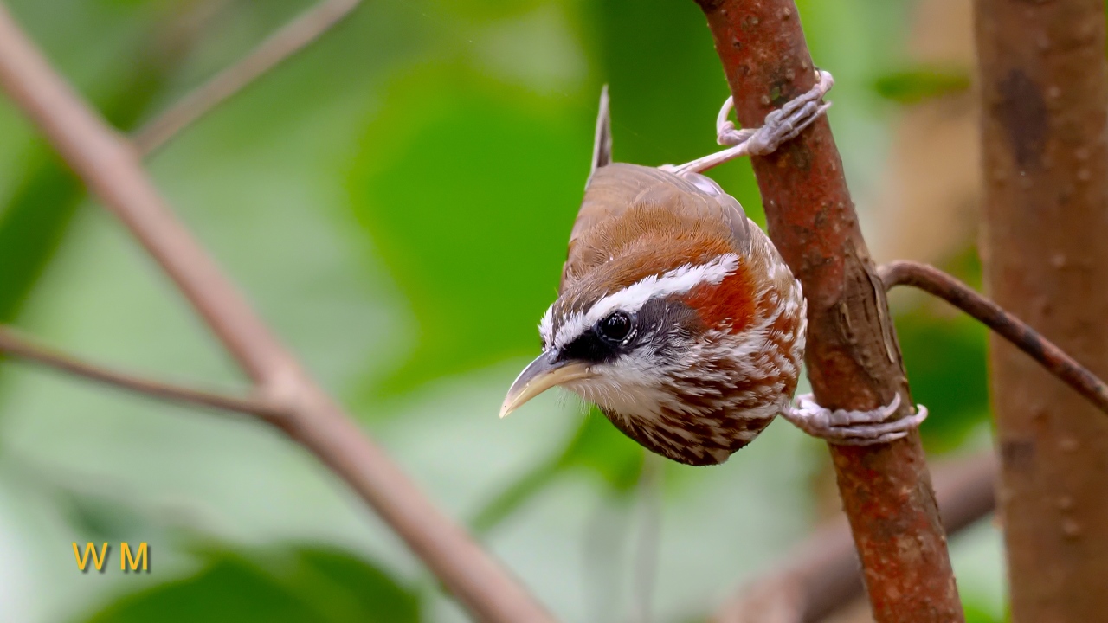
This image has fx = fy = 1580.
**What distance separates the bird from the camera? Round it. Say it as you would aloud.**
twenty-three centimetres

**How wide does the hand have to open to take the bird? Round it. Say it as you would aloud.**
six centimetres

